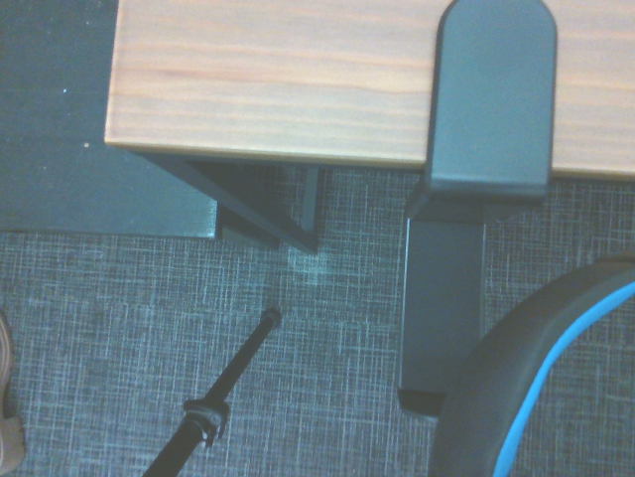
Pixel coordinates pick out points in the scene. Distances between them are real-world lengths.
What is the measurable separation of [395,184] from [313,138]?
0.767 metres

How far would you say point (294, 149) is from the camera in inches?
8.27

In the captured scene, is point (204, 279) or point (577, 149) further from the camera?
point (204, 279)

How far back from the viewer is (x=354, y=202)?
3.168 feet

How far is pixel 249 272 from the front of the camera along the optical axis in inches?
37.96

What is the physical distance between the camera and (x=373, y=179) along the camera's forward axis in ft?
3.176

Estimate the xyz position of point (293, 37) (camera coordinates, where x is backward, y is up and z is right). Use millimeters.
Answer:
(-212, 68, -9)

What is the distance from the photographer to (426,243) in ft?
0.974

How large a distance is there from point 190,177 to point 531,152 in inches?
6.59

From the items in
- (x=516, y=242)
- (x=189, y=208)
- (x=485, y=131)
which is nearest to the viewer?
(x=485, y=131)

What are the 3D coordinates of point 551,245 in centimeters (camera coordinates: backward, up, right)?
(-94.8, -2.0, 36.3)

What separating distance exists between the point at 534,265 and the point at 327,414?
39.7 cm

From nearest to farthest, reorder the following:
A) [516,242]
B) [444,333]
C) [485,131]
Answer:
1. [485,131]
2. [444,333]
3. [516,242]

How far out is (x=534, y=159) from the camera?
192 millimetres

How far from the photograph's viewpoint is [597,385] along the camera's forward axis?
91.0 cm

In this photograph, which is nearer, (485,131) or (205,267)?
(485,131)

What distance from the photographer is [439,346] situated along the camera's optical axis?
0.962ft

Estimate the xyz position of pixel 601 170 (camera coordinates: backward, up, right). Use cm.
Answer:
(-19.9, 2.1, 9.3)

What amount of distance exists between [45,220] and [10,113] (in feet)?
0.324

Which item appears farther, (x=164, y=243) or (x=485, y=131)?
(x=164, y=243)

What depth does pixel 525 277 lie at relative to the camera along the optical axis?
0.947 metres

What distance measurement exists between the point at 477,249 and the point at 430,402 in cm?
7.7
